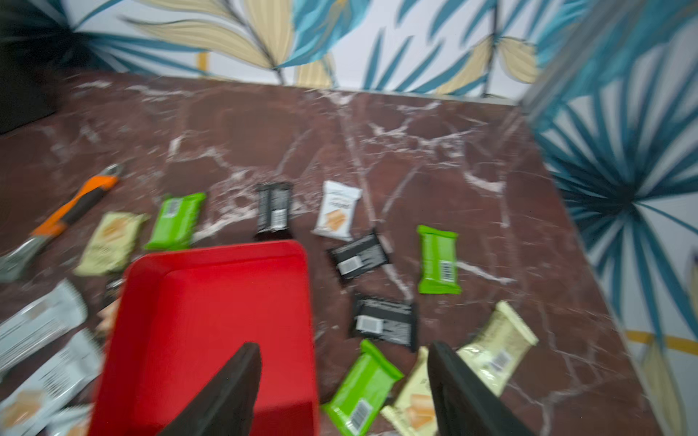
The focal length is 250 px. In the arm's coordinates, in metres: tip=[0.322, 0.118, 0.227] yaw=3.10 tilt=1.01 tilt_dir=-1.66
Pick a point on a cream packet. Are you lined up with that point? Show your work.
Cream packet: at (499, 347)
Going straight down, the gripper lands at: (329, 366)
Gap right in the image: about 0.198 m
Gap up in the image: about 0.019 m
Image right, in the arm's axes = (cos(yaw), sin(yaw)) = (cos(3.10), sin(3.10)) = (-0.999, 0.042)
Image up, in the arm's axes = (-sin(yaw), cos(yaw)) = (-0.042, -0.999)
Move = gap right * image right + gap up * image up = 0.198 * (-0.999, 0.042) + 0.019 * (-0.042, -0.999) = (-0.199, -0.011) m
Target = tip + move = (0.322, 0.118) + (-0.199, -0.011) = (0.123, 0.107) m
Distance to move = sqrt((-0.199)^2 + (-0.011)^2) = 0.199 m
Lined up (within 0.02 m)? 0.199 >= 0.02, so no
